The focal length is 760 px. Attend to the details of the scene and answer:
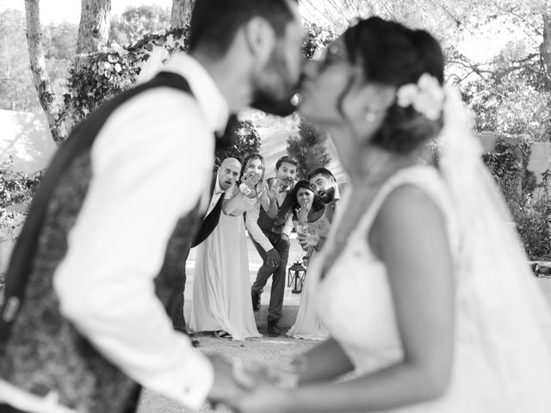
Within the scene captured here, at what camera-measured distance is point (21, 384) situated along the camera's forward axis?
1.49 m

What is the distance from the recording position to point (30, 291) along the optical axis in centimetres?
151

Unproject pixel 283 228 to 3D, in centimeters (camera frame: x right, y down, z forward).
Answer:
(10, 27, 938)

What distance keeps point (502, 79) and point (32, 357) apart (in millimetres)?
19985

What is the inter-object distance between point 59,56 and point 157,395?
42.1m

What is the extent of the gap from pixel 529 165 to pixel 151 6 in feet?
103

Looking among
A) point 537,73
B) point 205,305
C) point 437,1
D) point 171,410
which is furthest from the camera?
point 537,73

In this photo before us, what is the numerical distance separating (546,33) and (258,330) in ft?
41.9

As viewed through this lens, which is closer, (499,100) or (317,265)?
(317,265)

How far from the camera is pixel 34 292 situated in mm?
1500

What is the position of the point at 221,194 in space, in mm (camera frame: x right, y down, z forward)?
(-606, -141, 8586)

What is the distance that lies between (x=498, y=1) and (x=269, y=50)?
63.1 ft

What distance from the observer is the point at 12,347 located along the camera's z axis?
150 cm

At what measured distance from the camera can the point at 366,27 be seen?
190 cm

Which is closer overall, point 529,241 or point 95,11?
point 95,11

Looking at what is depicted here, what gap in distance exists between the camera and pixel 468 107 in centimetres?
2109

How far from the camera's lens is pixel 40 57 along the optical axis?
11.5 m

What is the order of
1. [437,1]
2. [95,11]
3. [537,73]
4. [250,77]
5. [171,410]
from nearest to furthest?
1. [250,77]
2. [171,410]
3. [95,11]
4. [437,1]
5. [537,73]

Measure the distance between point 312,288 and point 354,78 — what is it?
629mm

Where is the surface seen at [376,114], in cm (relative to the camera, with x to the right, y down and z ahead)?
(25, -23, 189)

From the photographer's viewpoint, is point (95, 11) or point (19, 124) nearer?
point (95, 11)

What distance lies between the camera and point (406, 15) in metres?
11.2

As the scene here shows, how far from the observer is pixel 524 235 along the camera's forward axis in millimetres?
14172
